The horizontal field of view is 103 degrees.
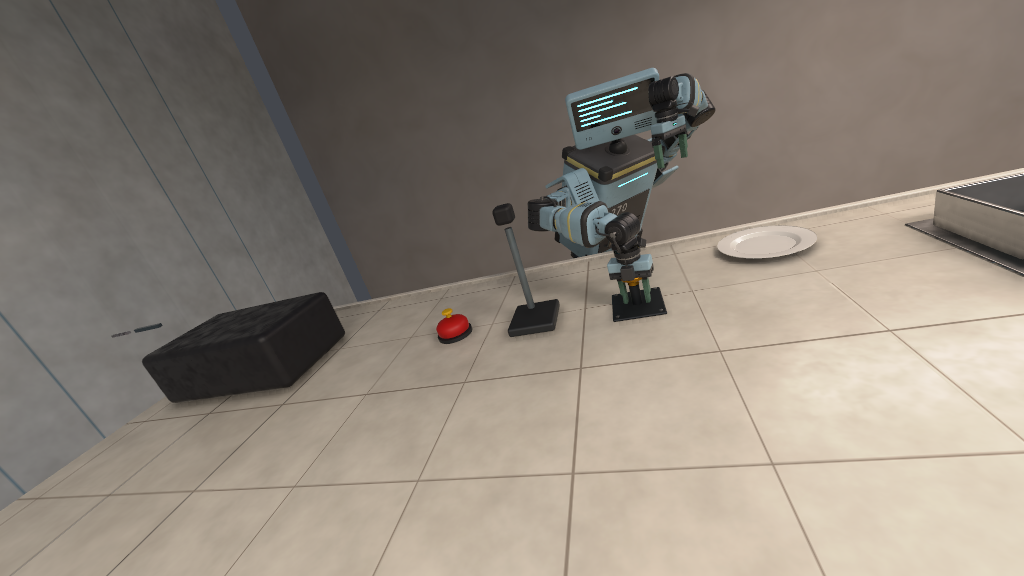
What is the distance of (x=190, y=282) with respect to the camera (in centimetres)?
255.3

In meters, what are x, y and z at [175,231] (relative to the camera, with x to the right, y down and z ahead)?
(-2.074, -0.348, 2.523)

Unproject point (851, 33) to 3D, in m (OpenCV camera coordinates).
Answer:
(2.215, -1.661, 2.670)

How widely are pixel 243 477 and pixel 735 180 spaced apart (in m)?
3.476

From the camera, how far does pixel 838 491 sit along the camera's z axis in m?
0.545

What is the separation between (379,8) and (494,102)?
3.638ft

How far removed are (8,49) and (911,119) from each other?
5.201 meters

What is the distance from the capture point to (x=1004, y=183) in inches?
39.77

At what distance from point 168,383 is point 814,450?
180.1cm

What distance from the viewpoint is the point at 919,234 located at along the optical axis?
1.070 m

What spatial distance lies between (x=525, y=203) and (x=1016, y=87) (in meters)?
3.304

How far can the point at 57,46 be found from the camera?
2.130m

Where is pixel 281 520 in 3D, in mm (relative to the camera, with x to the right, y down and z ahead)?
(-444, 448, 788)

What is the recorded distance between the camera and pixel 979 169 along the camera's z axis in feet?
9.325

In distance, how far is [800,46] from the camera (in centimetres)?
274.8

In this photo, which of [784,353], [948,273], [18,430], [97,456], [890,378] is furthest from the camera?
[18,430]

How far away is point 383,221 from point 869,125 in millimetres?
3900

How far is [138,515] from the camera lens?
93.0 cm

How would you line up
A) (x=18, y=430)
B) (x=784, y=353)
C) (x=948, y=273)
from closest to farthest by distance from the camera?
(x=784, y=353), (x=948, y=273), (x=18, y=430)

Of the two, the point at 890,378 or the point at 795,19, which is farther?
the point at 795,19

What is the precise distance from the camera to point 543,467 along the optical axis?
28.48 inches

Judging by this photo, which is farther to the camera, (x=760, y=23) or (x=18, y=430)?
(x=760, y=23)

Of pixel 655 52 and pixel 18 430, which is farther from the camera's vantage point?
pixel 655 52
